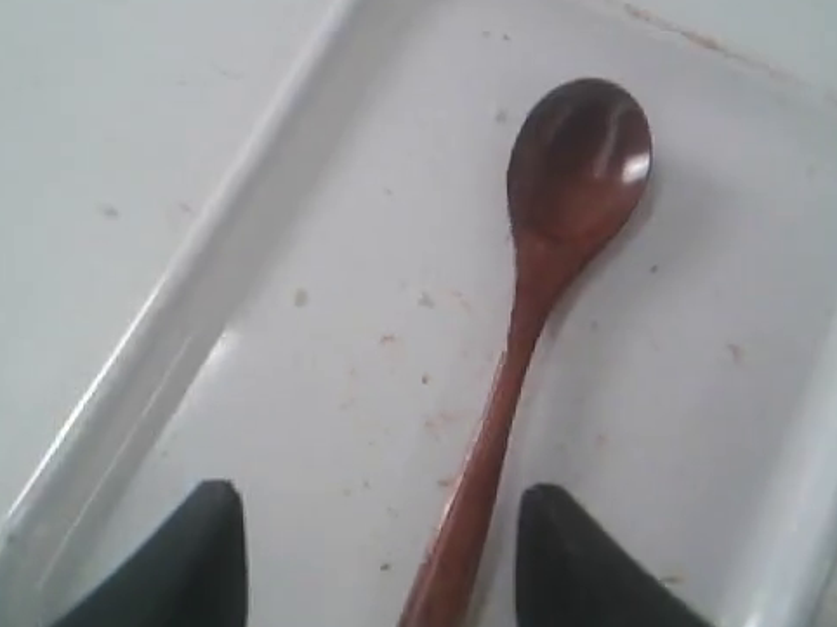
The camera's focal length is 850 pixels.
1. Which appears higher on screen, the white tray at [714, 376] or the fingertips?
The white tray at [714, 376] is higher in the picture.
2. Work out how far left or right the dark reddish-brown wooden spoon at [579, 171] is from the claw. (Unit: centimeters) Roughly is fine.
6 centimeters to the right, more or less.
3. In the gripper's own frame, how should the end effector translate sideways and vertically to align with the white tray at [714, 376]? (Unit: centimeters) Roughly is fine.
Shift 10 centimeters to the right and 2 centimeters down.
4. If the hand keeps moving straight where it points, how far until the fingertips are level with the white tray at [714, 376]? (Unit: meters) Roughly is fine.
Roughly 0.13 meters.
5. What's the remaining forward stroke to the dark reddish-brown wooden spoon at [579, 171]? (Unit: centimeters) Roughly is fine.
15 centimeters along the approach axis.
